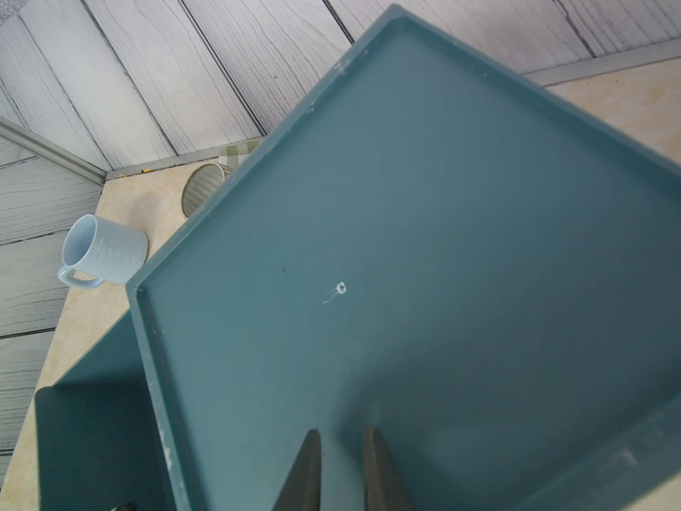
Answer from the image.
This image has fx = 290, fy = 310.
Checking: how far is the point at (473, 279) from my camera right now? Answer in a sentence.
The point at (473, 279) is at a depth of 97 mm.
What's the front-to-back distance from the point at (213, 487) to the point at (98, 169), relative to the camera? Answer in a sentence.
With the point at (213, 487) set to zero depth, the point at (98, 169) sits at 567 mm.
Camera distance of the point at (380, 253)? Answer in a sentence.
The estimated depth of the point at (380, 253) from the camera is 116 mm.
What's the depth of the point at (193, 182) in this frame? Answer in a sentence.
In this image, the depth of the point at (193, 182) is roughly 402 mm.
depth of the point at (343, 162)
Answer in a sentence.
The distance from the camera to the point at (343, 162) is 137 mm.
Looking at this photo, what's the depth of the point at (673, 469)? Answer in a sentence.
By my estimate, the point at (673, 469) is 63 mm from the camera.
